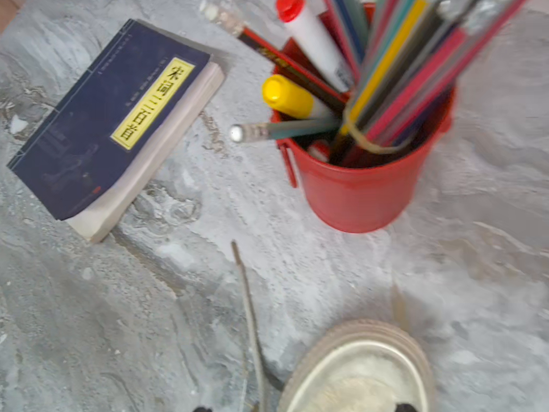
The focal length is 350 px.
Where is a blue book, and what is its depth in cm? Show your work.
Pixel: (117, 119)
Edge pixels: (47, 211), (185, 39)
Apparent size = √((185 − 47)² + (211 − 39)²) = 221 px
True size ≈ 19.3 cm
Depth = focal length × true size ÷ apparent size = 350 × 19.3 ÷ 221 = 30.6 cm
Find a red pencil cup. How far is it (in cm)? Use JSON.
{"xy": [361, 191], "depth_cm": 20.0}
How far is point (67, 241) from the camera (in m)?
0.318
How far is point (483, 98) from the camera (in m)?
0.295
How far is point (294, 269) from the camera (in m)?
0.280
